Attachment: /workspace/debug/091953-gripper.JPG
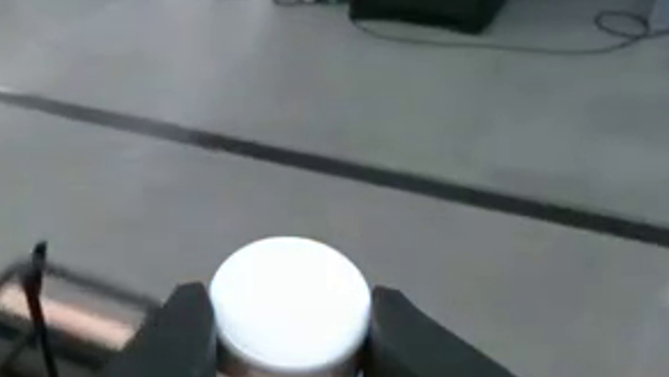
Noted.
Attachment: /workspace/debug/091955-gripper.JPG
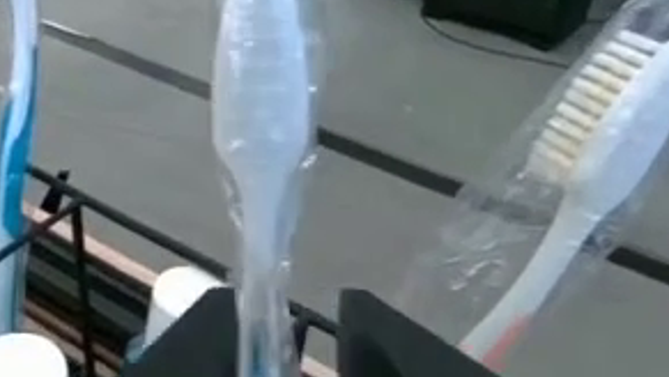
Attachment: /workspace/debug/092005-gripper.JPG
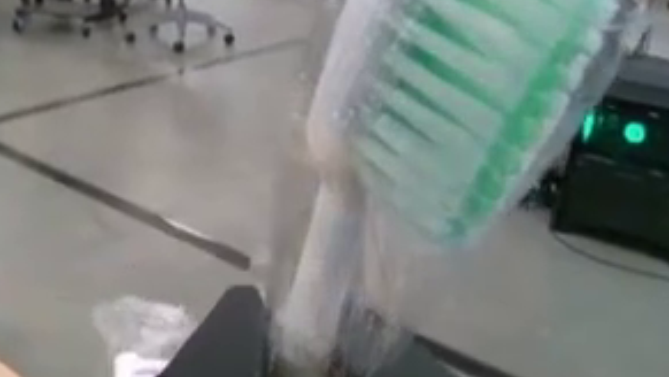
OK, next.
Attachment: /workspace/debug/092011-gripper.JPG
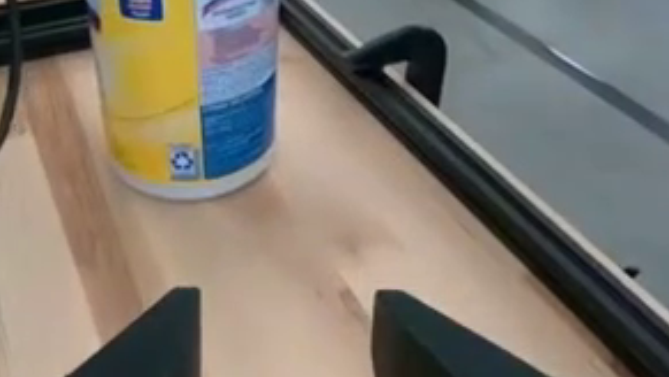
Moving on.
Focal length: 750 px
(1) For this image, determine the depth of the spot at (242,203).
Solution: Its depth is about 0.44 metres.
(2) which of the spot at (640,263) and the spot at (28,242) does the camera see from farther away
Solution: The spot at (640,263), by depth.
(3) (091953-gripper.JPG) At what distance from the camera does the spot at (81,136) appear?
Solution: Close to 1.97 metres.
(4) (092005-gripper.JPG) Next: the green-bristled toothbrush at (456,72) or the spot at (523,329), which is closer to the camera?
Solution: The green-bristled toothbrush at (456,72) is closest.
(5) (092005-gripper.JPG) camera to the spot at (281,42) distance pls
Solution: Looks like 4.69 metres.
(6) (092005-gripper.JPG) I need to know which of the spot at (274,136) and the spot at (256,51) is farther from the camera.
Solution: The farther one is the spot at (256,51).
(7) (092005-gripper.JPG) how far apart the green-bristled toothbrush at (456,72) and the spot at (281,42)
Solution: About 4.72 metres.
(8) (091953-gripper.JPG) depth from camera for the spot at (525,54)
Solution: It's about 2.47 metres away.
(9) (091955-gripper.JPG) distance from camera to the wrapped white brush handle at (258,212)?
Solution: Depth: 0.11 metres.
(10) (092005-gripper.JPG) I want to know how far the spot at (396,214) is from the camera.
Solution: 0.08 metres from the camera.
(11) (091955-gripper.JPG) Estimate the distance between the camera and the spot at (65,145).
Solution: Depth: 1.77 metres.
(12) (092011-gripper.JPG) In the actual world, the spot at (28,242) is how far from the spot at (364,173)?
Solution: Roughly 0.21 metres in a straight line.
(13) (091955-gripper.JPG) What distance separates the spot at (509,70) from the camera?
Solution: Its depth is about 2.42 metres.
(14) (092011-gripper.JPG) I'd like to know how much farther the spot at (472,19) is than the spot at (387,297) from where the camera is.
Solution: Estimated 2.46 metres.
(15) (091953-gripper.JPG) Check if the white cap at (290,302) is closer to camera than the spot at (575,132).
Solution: yes
